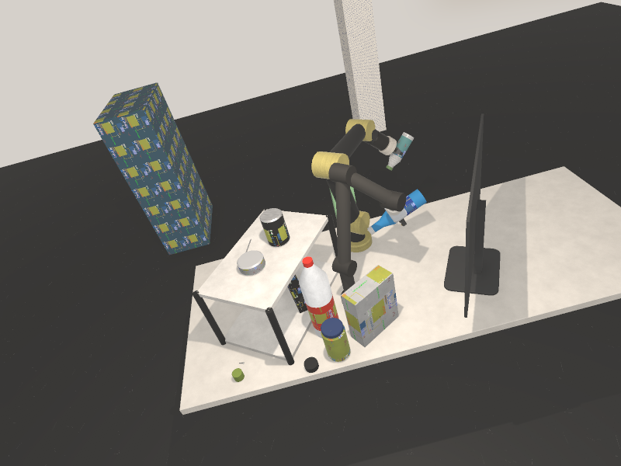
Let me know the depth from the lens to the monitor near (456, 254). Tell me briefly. Roughly 1.48 metres from the viewpoint.
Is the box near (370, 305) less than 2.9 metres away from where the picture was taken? Yes.
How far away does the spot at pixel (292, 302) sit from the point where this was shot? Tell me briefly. Looks like 1.47 metres.
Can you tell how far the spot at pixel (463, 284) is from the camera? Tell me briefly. It's roughly 1.37 metres from the lens.
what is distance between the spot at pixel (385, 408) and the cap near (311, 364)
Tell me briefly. Roughly 0.75 metres in a straight line.
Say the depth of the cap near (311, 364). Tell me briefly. 1.25 metres, roughly.
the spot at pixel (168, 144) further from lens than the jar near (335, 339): Yes.
